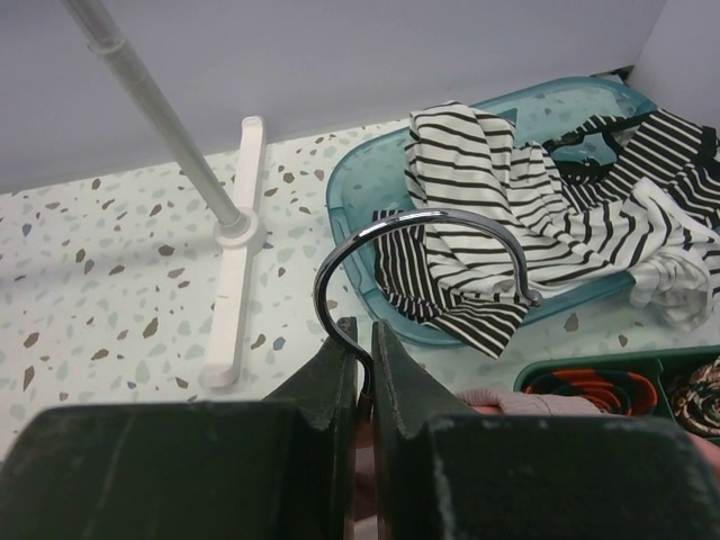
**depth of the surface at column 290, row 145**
23.8 in

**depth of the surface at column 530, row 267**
16.1 in

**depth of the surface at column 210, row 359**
17.3 in

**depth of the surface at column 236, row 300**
18.5 in

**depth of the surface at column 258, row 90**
22.7 in

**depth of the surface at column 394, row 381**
3.5 in

